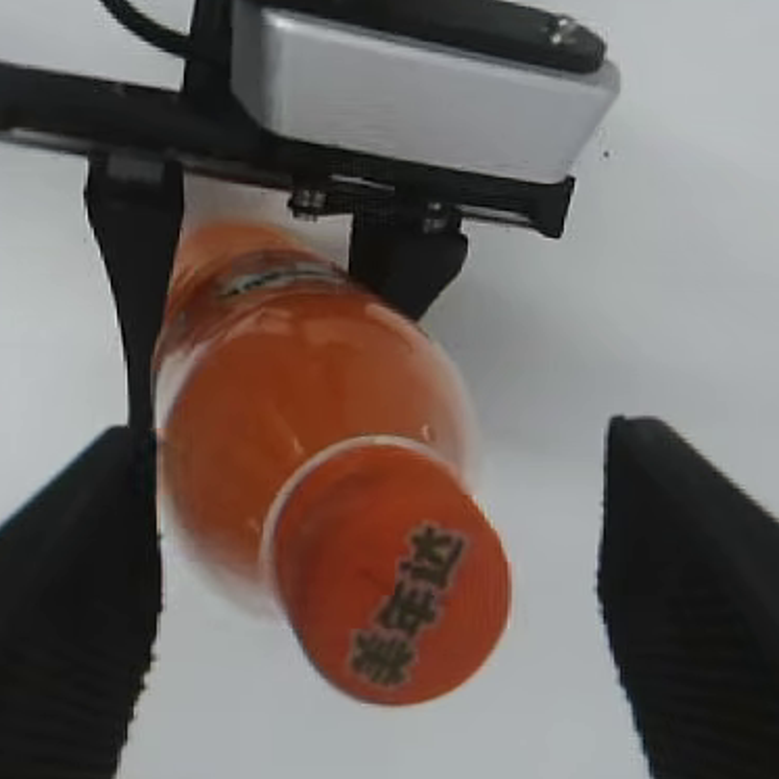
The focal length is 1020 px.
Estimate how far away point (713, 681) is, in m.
0.088
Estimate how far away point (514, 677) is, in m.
0.403
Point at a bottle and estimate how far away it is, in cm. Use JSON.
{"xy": [314, 416], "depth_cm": 16.1}
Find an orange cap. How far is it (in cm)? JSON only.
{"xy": [391, 573], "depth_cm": 13.3}
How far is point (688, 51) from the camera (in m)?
0.380
